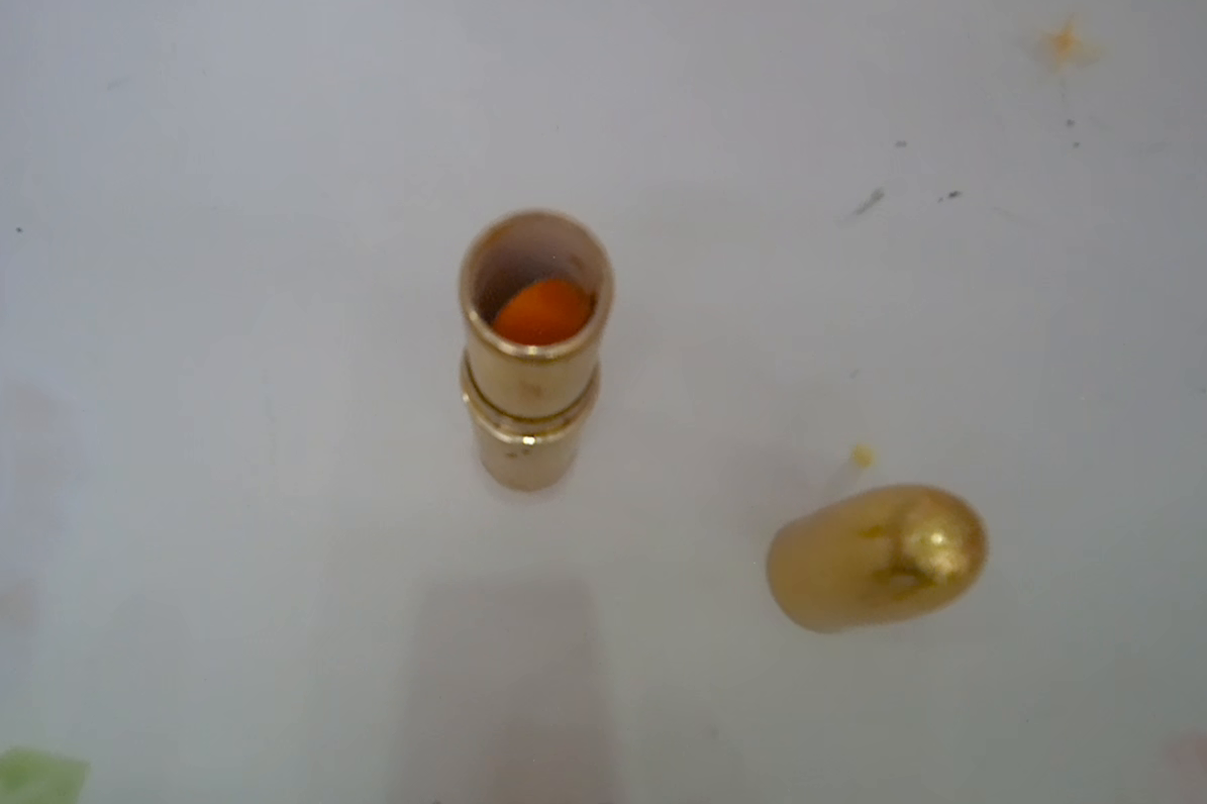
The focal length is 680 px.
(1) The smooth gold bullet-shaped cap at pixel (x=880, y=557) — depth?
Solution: 0.093 meters or so.
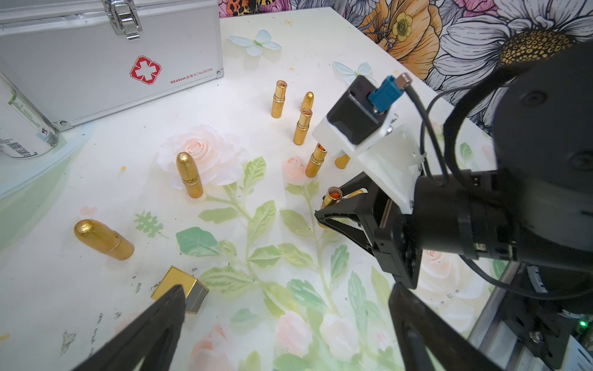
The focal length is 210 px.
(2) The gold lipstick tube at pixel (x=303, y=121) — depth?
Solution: 0.314 meters or so.
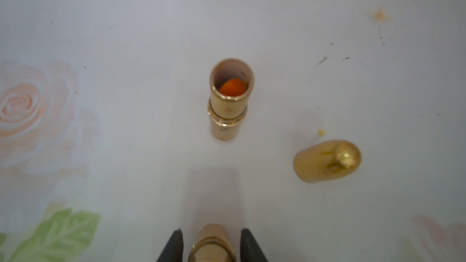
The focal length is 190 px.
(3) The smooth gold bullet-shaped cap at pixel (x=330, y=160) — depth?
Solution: 0.087 meters or so.
